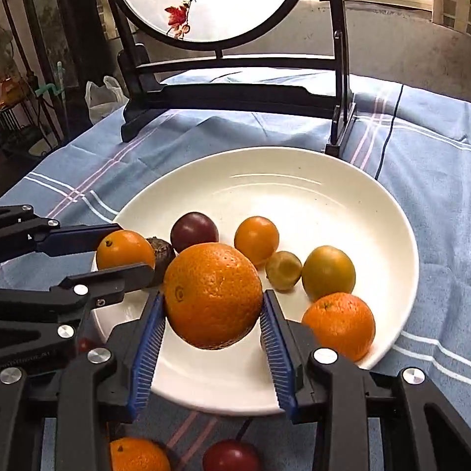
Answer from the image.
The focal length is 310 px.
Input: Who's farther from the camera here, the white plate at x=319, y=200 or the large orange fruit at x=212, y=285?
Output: white plate
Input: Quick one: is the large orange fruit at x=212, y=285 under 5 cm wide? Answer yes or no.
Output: Yes
